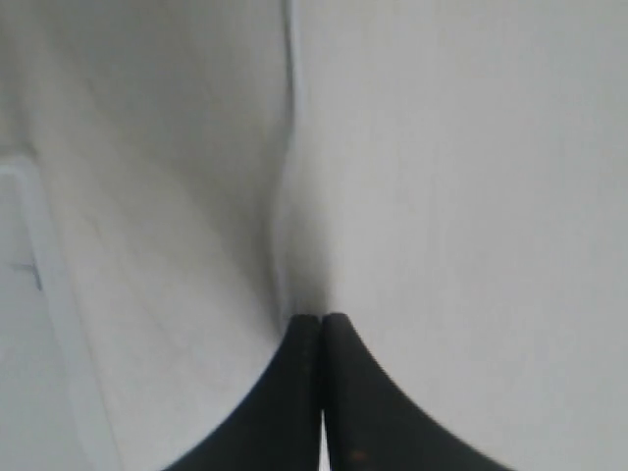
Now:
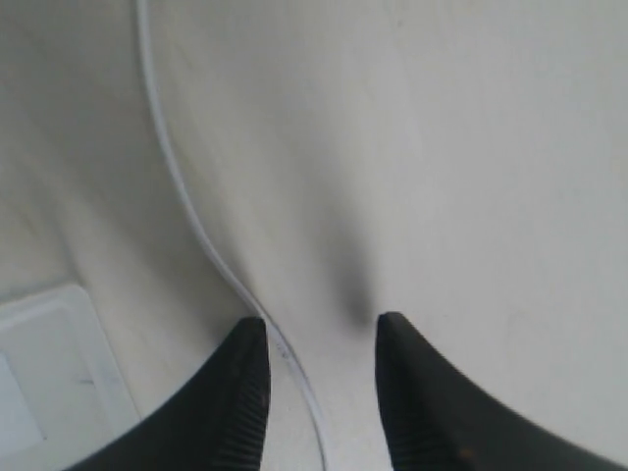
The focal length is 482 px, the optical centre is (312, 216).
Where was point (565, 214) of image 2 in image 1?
[521, 161]
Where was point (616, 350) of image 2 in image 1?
[538, 296]
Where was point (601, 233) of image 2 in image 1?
[546, 184]
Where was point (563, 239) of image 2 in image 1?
[514, 185]
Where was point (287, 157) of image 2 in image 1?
[271, 48]
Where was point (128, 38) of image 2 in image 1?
out of view
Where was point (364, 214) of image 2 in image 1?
[340, 126]
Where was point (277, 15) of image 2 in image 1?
out of view
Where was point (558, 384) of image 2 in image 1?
[484, 321]
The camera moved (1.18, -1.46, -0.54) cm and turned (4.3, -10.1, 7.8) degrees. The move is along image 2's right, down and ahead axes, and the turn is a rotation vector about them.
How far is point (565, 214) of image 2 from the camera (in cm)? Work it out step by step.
Same point in image 1: (521, 161)
Lens distortion: small
Corrected for the turn = (521, 161) rotated by (-4.3, 10.1, -7.8) degrees = (621, 157)
Disparity in y = 157 - 214 = -57 px
Pixels from centre = 157 - 216 = -59 px
Depth = (focal length * move down - pixels from centre * move ahead) / disparity = (482 * (-1.46) - (-59) * (-0.54)) / (-57) = (-703.72 - 31.86) / (-57) = -735.58 / (-57) = 12.9 cm
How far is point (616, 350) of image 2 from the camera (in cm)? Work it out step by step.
Same point in image 1: (538, 296)
Lens distortion: small
Corrected for the turn = (538, 296) rotated by (-4.3, 10.1, -7.8) degrees = (669, 303)
Disparity in x = 669 - 616 = 53 px
Pixels from centre = 669 - 312 = 357 px
Depth = (focal length * move right - pixels from centre * move ahead) / disparity = (482 * 1.18 - 357 * (-0.54)) / 53 = (568.76 - (-192.78)) / 53 = 761.54 / 53 = 14.4 cm
